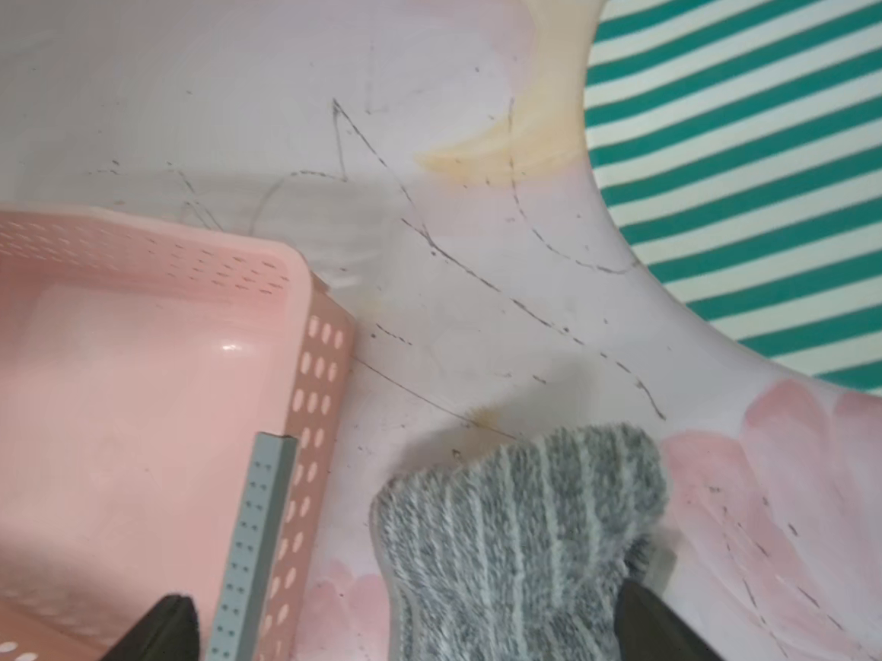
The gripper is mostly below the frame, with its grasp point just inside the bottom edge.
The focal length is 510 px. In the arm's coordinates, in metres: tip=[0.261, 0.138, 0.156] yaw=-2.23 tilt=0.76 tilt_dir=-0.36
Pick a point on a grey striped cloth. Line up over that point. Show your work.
Grey striped cloth: pixel (521, 554)
Spot straight below the gripper: (476, 550)
Error right in the image ≈ 0.016 m
Error up in the image ≈ -0.001 m
Image right, in the arm's axes = (cos(yaw), sin(yaw)) = (cos(-2.23), sin(-2.23)) = (-0.612, -0.790)
Image up, in the arm's axes = (-sin(yaw), cos(yaw)) = (0.790, -0.612)
Move = error right × image right + error up × image up = 0.016 × (-0.612, -0.790) + (-0.001) × (0.790, -0.612) = (-0.011, -0.012) m
Goal = tip + move = (0.261, 0.138) + (-0.011, -0.012) = (0.250, 0.126) m
Distance to move = √((-0.011)² + (-0.012)²) = 0.016 m
Already lined up (within 0.02 m)? 0.016 < 0.02, so yes
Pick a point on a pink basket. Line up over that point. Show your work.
Pink basket: pixel (149, 230)
Spot straight below the gripper: (476, 550)
Error right in the image ≈ -0.128 m
Error up in the image ≈ 0.116 m
Image right, in the arm's axes = (cos(yaw), sin(yaw)) = (cos(-2.23), sin(-2.23)) = (-0.612, -0.790)
Image up, in the arm's axes = (-sin(yaw), cos(yaw)) = (0.790, -0.612)
Move = error right × image right + error up × image up = -0.128 × (-0.612, -0.790) + 0.116 × (0.790, -0.612) = (0.170, 0.030) m
Goal = tip + move = (0.261, 0.138) + (0.170, 0.030) = (0.431, 0.168) m
Distance to move = √(0.170² + 0.030²) = 0.173 m
Already lined up (within 0.02 m)? 0.173 ≥ 0.02, so no
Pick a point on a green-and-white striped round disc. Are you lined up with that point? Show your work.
Green-and-white striped round disc: pixel (860, 142)
Spot straight below the gripper: (476, 550)
Error right in the image ≈ 0.163 m
Error up in the image ≈ 0.153 m
Image right, in the arm's axes = (cos(yaw), sin(yaw)) = (cos(-2.23), sin(-2.23)) = (-0.612, -0.790)
Image up, in the arm's axes = (-sin(yaw), cos(yaw)) = (0.790, -0.612)
Move = error right × image right + error up × image up = 0.163 × (-0.612, -0.790) + 0.153 × (0.790, -0.612) = (0.021, -0.222) m
Goal = tip + move = (0.261, 0.138) + (0.021, -0.222) = (0.282, -0.084) m
Distance to move = √(0.021² + (-0.222)²) = 0.223 m
Lined up (within 0.02 m)? 0.223 ≥ 0.02, so no
